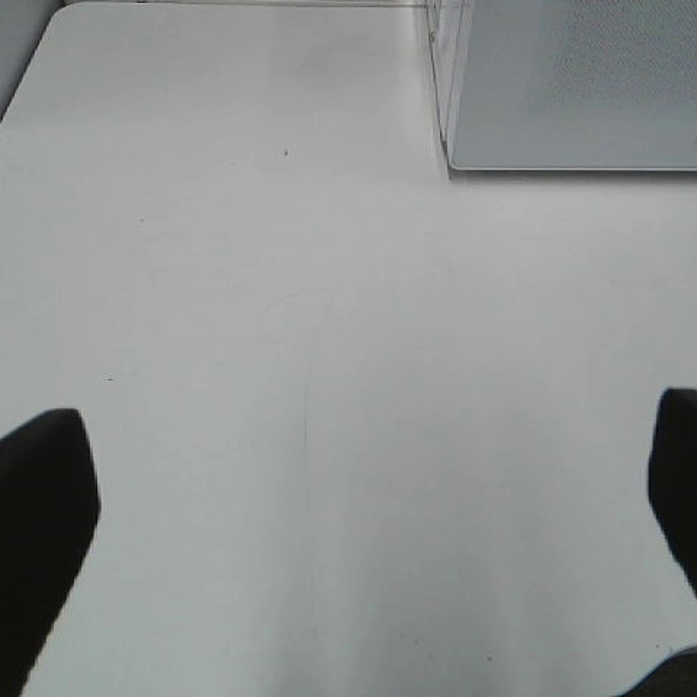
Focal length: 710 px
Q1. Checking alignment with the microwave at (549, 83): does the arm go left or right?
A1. Right.

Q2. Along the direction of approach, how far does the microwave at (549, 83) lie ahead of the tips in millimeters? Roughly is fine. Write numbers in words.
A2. Three hundred ninety-three millimetres.

